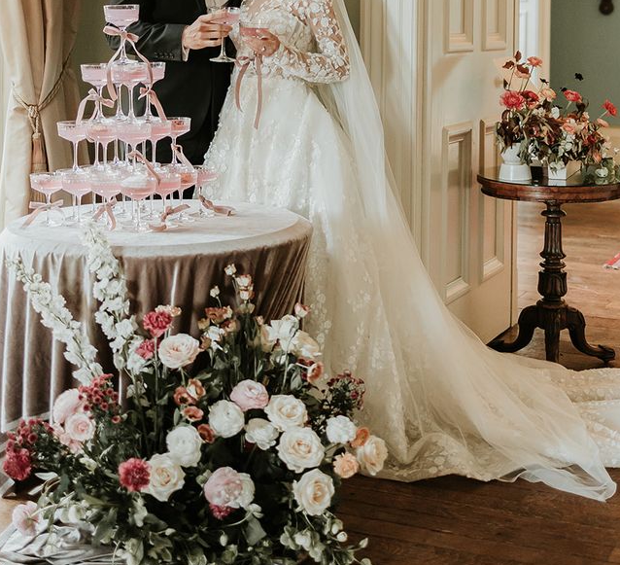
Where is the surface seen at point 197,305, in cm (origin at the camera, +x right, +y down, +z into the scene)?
(-29, 6, 274)

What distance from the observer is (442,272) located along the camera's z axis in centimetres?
421

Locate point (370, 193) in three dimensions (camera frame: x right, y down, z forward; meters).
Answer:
(0.20, -0.30, 3.58)

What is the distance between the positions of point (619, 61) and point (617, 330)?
6.33m

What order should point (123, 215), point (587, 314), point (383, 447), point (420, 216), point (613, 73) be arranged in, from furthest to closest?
point (613, 73) > point (587, 314) > point (420, 216) > point (123, 215) > point (383, 447)

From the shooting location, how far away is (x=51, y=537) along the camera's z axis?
8.54 ft

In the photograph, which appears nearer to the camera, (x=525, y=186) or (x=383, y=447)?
(x=383, y=447)

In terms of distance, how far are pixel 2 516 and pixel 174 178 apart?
1054 mm

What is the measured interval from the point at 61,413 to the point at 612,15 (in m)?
9.43

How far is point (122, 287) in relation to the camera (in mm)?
2581

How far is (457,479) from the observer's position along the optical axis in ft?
10.6

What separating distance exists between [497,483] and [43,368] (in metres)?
1.37

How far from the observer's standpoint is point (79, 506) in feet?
8.20

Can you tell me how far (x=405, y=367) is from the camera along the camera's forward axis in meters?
3.60

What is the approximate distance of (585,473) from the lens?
10.7 ft

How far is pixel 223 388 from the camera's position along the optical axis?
2.64 metres

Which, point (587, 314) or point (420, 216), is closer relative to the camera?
point (420, 216)

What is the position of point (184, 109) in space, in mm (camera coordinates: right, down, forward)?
(-433, -595, 3705)

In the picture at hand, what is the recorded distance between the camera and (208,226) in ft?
9.80

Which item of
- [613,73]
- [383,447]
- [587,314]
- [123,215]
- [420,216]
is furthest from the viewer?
[613,73]

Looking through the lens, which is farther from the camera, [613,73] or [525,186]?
[613,73]

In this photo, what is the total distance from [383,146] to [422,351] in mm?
697

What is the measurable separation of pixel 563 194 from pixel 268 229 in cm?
157
